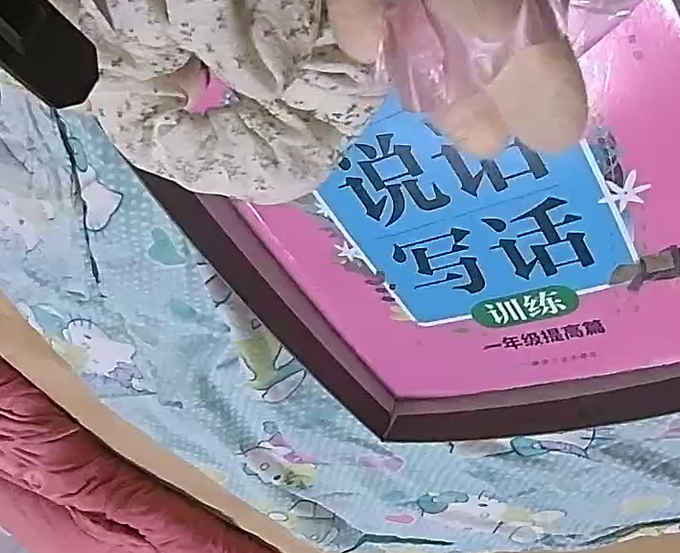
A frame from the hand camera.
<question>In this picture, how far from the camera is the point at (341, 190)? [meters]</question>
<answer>0.249</answer>
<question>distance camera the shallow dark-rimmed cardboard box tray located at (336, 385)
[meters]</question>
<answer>0.322</answer>
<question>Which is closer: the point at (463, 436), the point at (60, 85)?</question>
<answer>point at (60, 85)</answer>
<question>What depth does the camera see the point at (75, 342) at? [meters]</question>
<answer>0.463</answer>
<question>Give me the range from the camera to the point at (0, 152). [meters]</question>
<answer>0.316</answer>
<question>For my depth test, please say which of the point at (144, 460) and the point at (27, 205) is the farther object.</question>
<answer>point at (144, 460)</answer>
